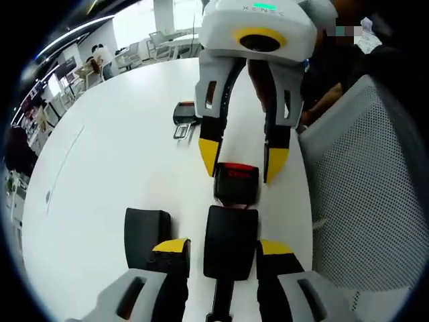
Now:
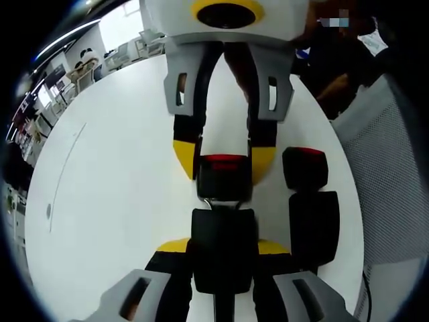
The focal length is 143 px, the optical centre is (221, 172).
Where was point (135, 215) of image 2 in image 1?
[104, 202]
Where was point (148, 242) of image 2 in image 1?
[108, 223]
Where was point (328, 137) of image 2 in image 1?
hidden
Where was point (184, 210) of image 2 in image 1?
[133, 204]
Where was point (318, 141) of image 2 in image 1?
hidden
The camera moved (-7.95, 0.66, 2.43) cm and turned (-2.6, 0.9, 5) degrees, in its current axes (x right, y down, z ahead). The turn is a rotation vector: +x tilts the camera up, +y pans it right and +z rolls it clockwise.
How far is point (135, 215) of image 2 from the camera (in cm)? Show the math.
Same point in image 1: (104, 202)
Lens distortion: too large to triangulate
Estimated depth ≈ 13.4 cm
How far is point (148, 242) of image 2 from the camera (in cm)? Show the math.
Same point in image 1: (108, 223)
Lens distortion: too large to triangulate
Estimated depth ≈ 12.2 cm
